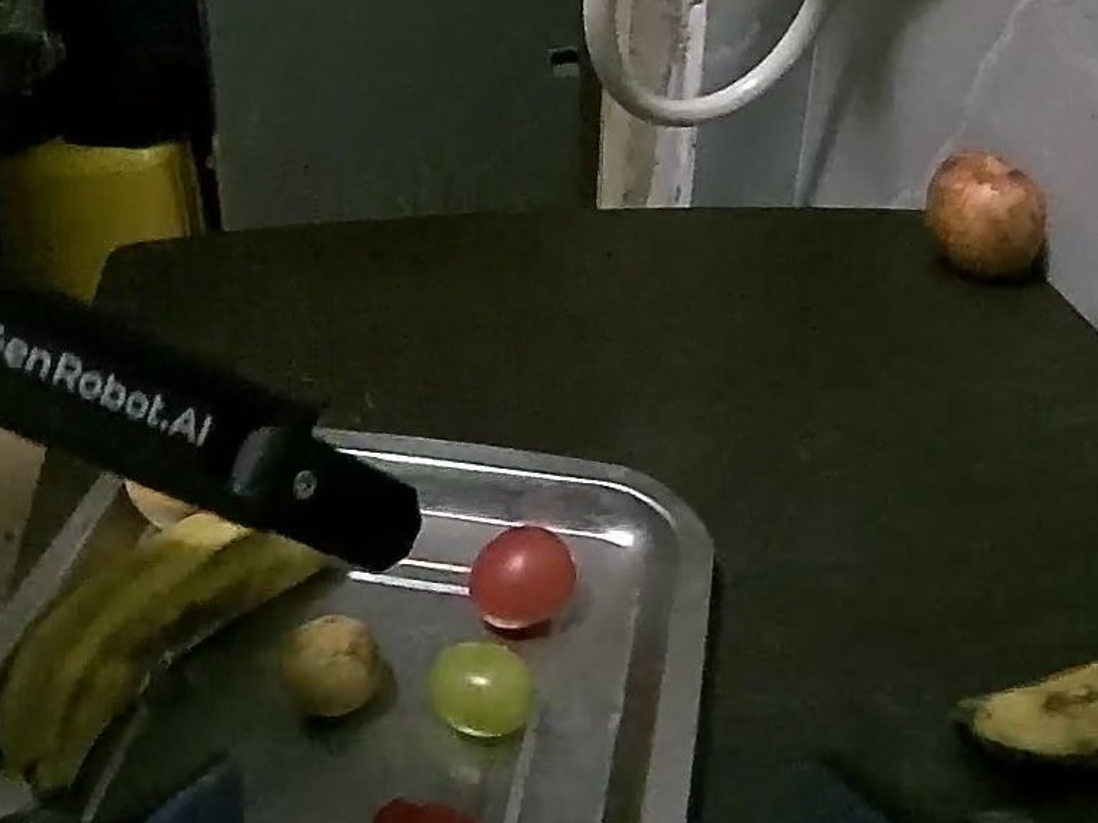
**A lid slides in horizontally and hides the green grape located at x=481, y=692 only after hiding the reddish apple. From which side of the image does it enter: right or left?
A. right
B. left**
A. right

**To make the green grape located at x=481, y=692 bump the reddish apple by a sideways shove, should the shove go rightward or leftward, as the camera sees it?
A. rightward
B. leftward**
A. rightward

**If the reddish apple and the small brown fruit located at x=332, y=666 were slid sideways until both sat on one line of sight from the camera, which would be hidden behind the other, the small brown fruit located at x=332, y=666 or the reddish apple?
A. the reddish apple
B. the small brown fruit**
A. the reddish apple

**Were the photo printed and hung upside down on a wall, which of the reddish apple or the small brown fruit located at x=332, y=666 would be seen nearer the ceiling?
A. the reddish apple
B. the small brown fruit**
B. the small brown fruit

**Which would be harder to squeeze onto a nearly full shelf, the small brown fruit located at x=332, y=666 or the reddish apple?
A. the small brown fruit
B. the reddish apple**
B. the reddish apple

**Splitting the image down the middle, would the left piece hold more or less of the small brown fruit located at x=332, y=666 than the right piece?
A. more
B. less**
A. more

